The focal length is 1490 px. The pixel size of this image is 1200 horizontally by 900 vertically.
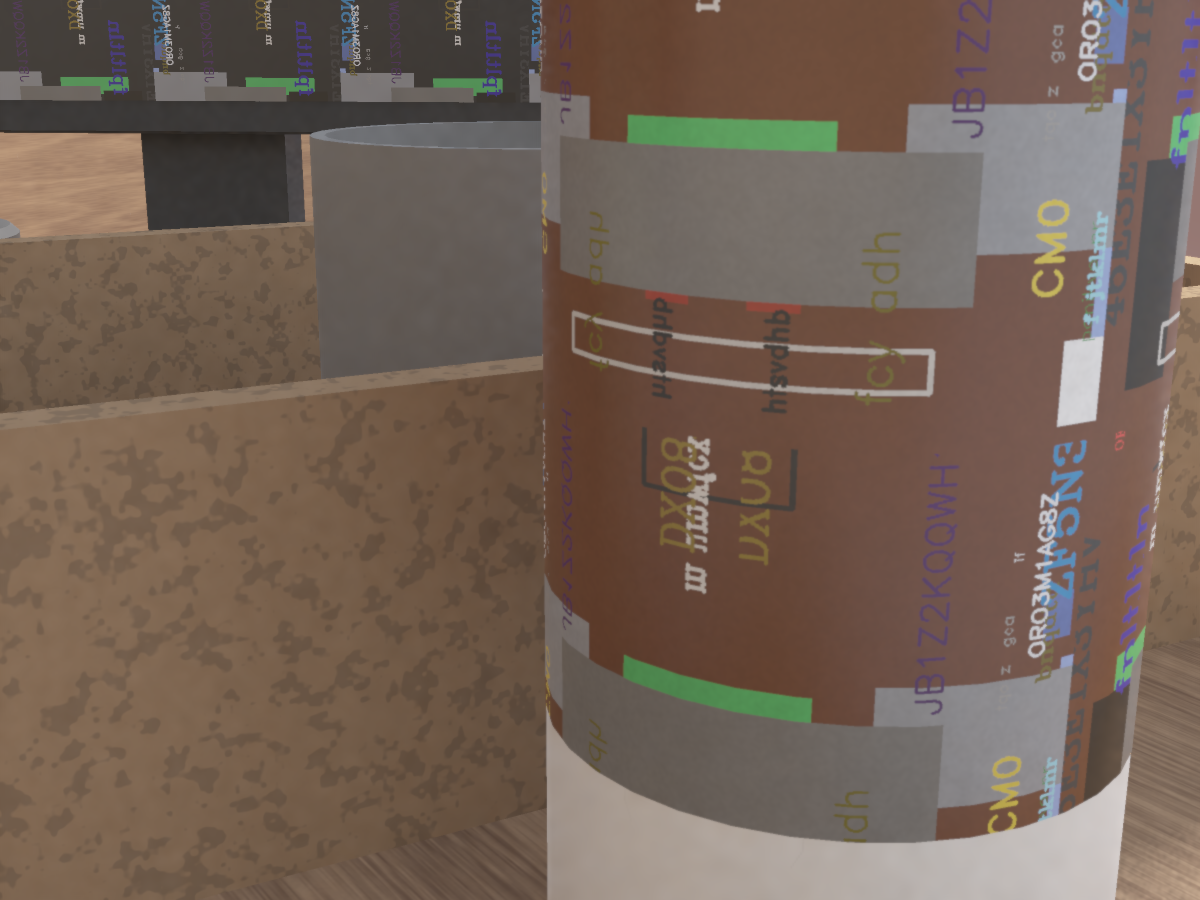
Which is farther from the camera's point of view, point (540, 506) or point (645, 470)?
point (540, 506)

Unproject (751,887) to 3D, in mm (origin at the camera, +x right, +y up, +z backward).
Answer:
(17, -49, -166)

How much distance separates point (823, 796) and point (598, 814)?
31 millimetres

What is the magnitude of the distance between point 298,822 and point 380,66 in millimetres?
372

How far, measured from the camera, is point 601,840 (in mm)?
179

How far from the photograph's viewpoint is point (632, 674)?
16.8 cm

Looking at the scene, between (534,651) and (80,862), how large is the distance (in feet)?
0.24

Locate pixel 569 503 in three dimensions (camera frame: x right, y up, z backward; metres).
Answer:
(-0.004, -0.006, -0.174)

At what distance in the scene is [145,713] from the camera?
211 millimetres

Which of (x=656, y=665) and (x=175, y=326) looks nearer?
(x=656, y=665)

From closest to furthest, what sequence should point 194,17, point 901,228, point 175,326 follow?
point 901,228 → point 175,326 → point 194,17

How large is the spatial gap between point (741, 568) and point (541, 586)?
85mm

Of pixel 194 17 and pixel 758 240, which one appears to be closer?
pixel 758 240

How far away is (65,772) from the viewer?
0.21 metres

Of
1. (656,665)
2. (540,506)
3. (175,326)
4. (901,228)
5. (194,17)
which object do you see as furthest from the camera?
(194,17)

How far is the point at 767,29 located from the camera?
14.2 centimetres

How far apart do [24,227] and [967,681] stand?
10.925 feet

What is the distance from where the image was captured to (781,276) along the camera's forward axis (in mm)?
147

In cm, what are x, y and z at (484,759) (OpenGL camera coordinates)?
(-1.9, -5.0, -24.0)

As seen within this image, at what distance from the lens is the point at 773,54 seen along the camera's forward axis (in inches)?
5.59

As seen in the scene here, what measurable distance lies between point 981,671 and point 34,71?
0.49 m

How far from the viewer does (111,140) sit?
3368mm

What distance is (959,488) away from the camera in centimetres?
15.1
